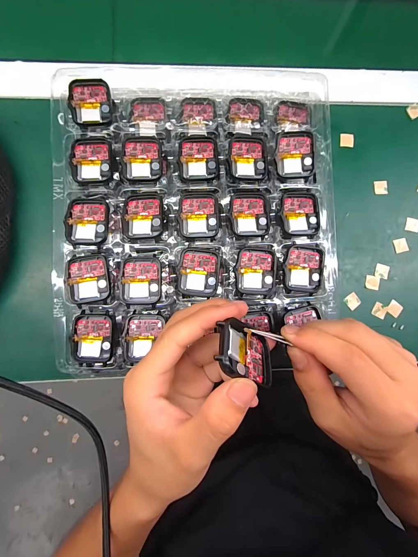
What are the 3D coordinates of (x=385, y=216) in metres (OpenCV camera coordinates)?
(0.200, -0.071, 0.305)

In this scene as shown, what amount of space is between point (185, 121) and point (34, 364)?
0.287 m

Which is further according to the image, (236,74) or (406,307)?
(406,307)

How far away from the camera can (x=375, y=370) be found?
0.163 m

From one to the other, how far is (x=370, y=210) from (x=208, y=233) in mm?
194

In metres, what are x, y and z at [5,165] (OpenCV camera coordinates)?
(-0.207, -0.115, 0.274)

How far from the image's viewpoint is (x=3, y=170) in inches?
10.63

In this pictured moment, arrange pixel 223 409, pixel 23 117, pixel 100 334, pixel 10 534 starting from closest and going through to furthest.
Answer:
pixel 223 409, pixel 100 334, pixel 23 117, pixel 10 534

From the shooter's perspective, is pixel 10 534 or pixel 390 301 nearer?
pixel 390 301

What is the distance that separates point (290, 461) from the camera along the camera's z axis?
1.159ft

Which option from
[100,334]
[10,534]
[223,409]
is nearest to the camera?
[223,409]

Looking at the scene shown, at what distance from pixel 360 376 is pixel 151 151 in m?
0.252

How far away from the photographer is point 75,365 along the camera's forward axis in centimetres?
24.4

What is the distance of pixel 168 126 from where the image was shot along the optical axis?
10.16 inches

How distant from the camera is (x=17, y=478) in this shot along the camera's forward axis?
89.3cm

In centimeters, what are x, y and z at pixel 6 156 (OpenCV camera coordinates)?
(-21.0, -12.7, 27.9)

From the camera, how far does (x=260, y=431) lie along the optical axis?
1.334ft

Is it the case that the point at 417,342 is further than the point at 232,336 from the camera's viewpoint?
Yes

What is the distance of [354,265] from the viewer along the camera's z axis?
301 millimetres

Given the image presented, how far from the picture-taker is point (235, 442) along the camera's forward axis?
16.03 inches

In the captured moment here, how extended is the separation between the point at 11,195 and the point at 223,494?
0.428 meters

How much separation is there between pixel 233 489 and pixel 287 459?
3.12 inches

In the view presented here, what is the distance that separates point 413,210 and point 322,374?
24.9 centimetres
